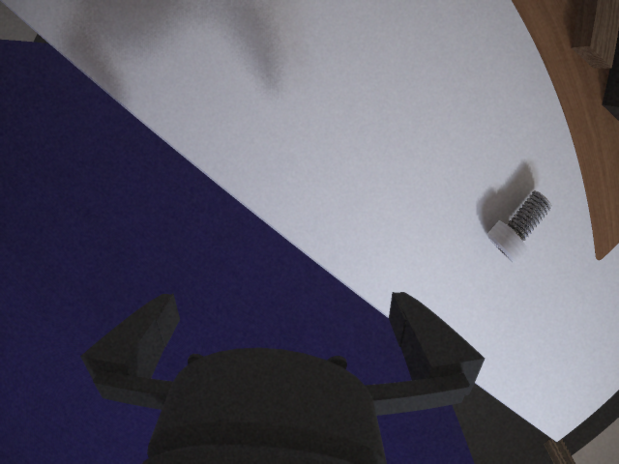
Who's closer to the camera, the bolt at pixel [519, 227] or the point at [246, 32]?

the point at [246, 32]

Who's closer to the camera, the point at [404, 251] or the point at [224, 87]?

the point at [224, 87]

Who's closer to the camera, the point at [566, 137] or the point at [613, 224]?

the point at [566, 137]

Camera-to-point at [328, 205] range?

about 20.6cm

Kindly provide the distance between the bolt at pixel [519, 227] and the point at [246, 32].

about 22.2cm

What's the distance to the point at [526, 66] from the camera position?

about 16.5cm

